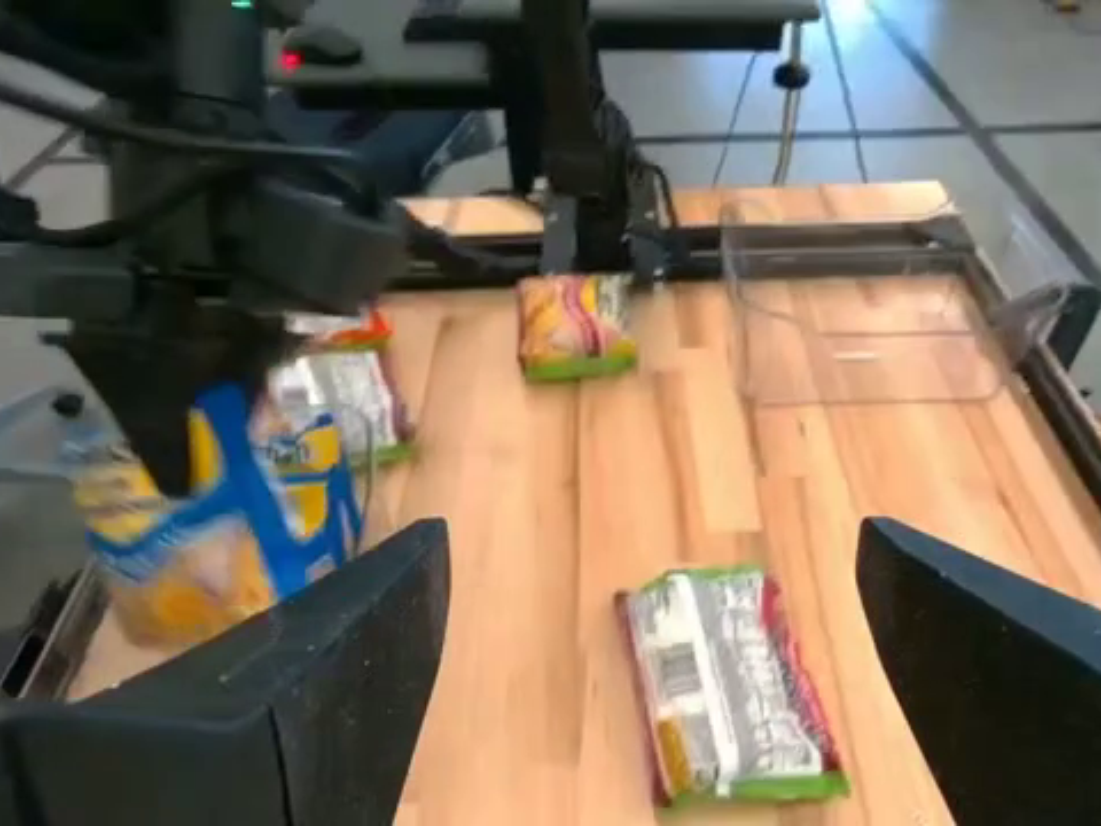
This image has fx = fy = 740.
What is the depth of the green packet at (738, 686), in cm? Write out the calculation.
Actual size ≈ 9.9 cm
Edges: (644, 705), (806, 673)
Size in pixels = sqrt((806 - 644)^2 + (705 - 673)^2) = 165 px
Depth = focal length * actual size / size in pixels = 740 * 9.9 / 165 = 44.4 cm
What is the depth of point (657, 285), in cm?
76.4
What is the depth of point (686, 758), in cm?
41.6
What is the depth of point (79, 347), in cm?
27.7
